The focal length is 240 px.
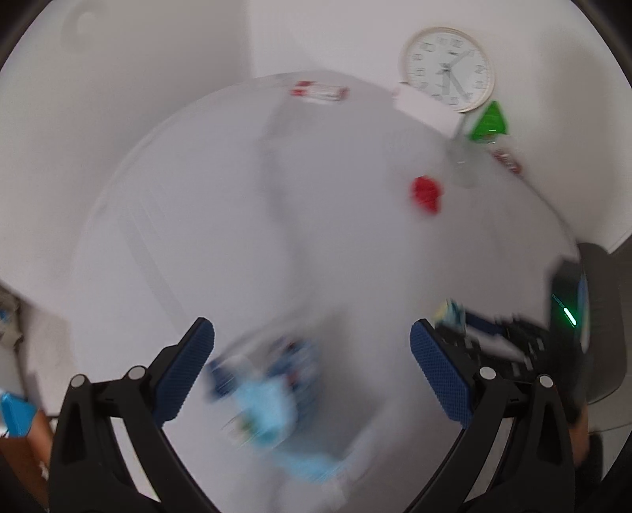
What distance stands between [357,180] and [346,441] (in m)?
0.40

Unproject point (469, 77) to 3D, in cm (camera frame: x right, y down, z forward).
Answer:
(39.1, -45.2, 38.7)

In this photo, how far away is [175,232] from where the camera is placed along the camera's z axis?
347mm

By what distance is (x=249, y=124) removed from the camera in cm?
49.6

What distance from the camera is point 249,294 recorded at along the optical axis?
1.000 feet

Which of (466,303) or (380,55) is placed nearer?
(466,303)

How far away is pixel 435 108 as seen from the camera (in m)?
0.49

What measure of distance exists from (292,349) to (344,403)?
3.56 inches

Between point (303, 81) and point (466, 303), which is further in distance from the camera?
point (303, 81)

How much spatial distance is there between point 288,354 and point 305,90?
65.5 cm

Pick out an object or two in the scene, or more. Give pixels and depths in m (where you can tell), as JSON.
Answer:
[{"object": "red-and-white packet", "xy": [319, 92], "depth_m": 0.561}, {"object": "round white clock", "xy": [448, 66]}, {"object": "pale blue blurry wrapper", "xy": [265, 405], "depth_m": 0.198}]

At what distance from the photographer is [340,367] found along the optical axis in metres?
0.27

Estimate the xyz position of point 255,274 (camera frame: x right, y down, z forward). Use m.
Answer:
(-0.077, 0.023, 0.319)

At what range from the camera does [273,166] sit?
423 mm

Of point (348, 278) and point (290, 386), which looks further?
point (348, 278)

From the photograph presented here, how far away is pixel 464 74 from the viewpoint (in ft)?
1.28

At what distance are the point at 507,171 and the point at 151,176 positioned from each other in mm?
897

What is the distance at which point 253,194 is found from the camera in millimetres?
387
